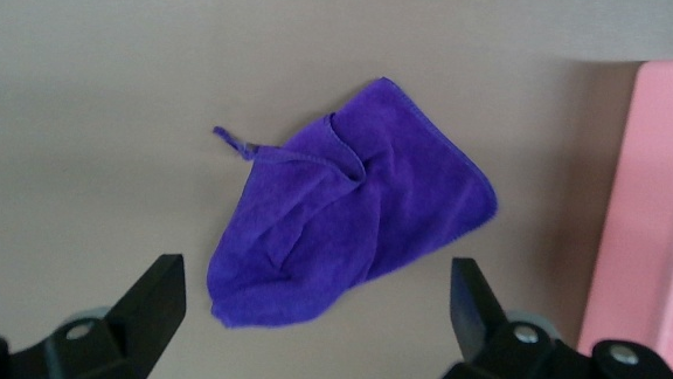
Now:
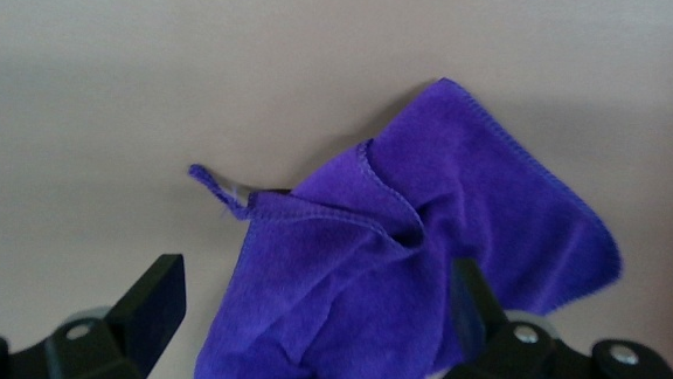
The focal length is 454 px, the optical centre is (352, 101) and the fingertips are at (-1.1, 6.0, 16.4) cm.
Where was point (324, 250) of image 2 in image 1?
[300, 181]
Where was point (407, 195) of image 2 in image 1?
[355, 150]
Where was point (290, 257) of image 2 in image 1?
[277, 189]
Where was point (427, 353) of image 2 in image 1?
[365, 258]
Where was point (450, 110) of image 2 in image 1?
[386, 98]
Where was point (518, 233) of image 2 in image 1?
[430, 184]
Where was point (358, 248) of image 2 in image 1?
[322, 180]
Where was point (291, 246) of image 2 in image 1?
[279, 182]
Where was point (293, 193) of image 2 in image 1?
[283, 147]
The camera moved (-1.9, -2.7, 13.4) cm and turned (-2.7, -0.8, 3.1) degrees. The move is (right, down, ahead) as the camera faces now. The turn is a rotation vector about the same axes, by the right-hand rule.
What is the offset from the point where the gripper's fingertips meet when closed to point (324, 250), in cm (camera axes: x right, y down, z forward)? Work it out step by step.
Same point in image 1: (300, 181)
Lens distortion: small
Corrected for the turn = (300, 181) rotated by (2.7, 0.8, -3.1) degrees = (311, 162)
Shift in y = 162 − 250 = -88 px
Pixels from centre = 162 − 101 = 61 px
Depth = (focal length × move down − pixels from centre × move ahead) / shift = (454 × (-2.7) − 61 × 13.4) / (-88) = (-1225.8 − 817.4) / (-88) = -2043.2 / (-88) = 23.2 cm
Right of the camera = (x − centre x) × depth / focal length = (324 − 352) × 23.2 / 454 = -1.4 cm
Down from the camera = (y − centre y) × depth / focal length = (250 − 101) × 23.2 / 454 = 7.6 cm
From the fingertips = (right, down, depth) − fingertips = (-1.4, 7.6, 23.2) − (-1.1, 6.0, 16.4) = (-0.3, 1.6, 6.8) cm
Between the fingers? no
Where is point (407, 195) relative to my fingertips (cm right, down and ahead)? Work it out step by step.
Same point in image 1: (355, 150)
Lens distortion: small
Corrected for the turn = (355, 150) rotated by (2.7, 0.8, -3.1) degrees = (363, 128)
Shift in y = 128 − 195 = -67 px
Pixels from centre = 128 − 101 = 27 px
Depth = (focal length × move down − pixels from centre × move ahead) / shift = (454 × (-2.7) − 27 × 13.4) / (-67) = (-1225.8 − 361.8) / (-67) = -1587.6 / (-67) = 23.7 cm
Right of the camera = (x − centre x) × depth / focal length = (407 − 352) × 23.7 / 454 = 2.9 cm
Down from the camera = (y − centre y) × depth / focal length = (195 − 101) × 23.7 / 454 = 4.9 cm
From the fingertips = (right, down, depth) − fingertips = (2.9, 4.9, 23.7) − (-1.1, 6.0, 16.4) = (4.0, -1.1, 7.3) cm
Between the fingers? no
